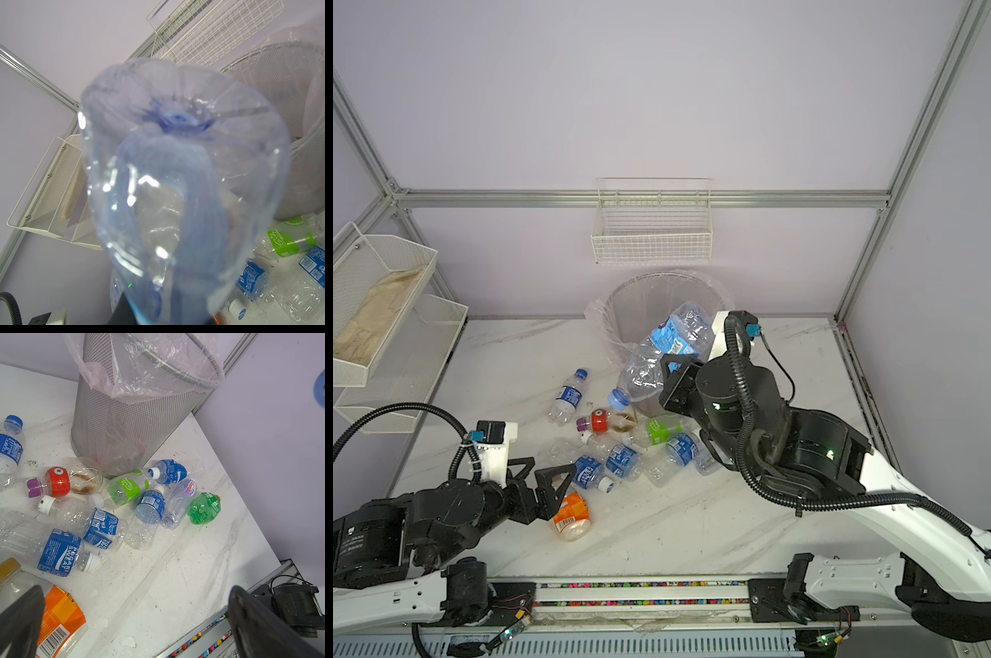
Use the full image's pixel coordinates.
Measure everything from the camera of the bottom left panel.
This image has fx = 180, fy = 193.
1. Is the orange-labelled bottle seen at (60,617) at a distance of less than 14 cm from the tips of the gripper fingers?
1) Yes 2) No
2
